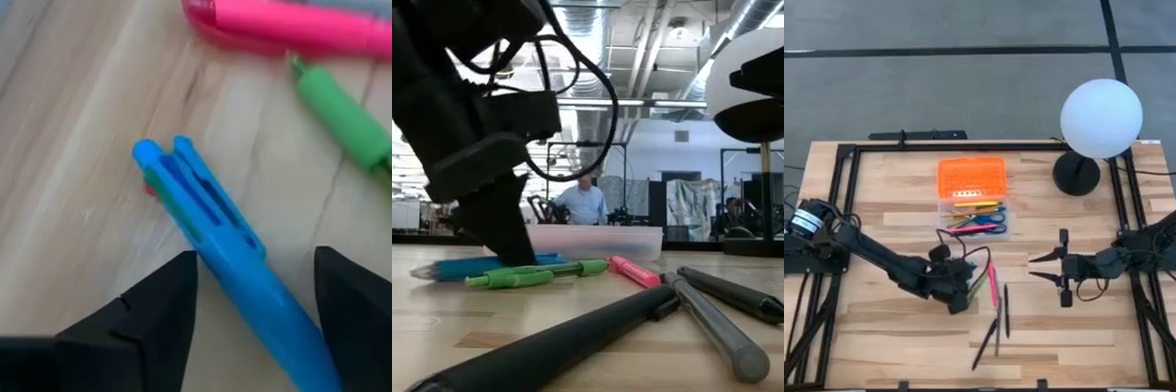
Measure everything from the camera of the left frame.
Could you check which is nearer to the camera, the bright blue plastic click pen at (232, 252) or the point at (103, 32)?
The bright blue plastic click pen at (232, 252).
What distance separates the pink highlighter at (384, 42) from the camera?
10.1 centimetres.
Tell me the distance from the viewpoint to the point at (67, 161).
11.9 centimetres.
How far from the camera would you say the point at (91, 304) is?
10.9 centimetres.
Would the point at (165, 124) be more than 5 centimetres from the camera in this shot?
Yep.
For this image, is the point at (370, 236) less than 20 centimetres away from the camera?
Yep.
